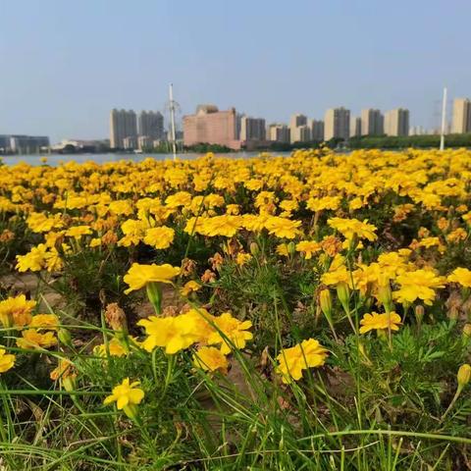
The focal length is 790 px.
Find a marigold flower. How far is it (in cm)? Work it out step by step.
Location: (418, 287)
Edges: (392, 293), (444, 280)
Size in pixels = √((444 − 392)² + (293 − 280)²) = 54 px
Physical size ≈ 4.8 cm
Depth = focal length × physical size ÷ size in pixels = 790 × 4.8 ÷ 54 = 70.2 cm
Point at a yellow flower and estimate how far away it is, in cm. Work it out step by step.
Location: (176, 331)
Edges: (142, 342), (208, 324)
Size in pixels = √((208 − 142)² + (342 − 324)²) = 68 px
Physical size ≈ 5.6 cm
Depth = focal length × physical size ÷ size in pixels = 790 × 5.6 ÷ 68 = 65.1 cm
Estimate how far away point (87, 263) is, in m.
0.90
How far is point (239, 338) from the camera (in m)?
0.68
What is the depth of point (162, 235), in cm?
82.4
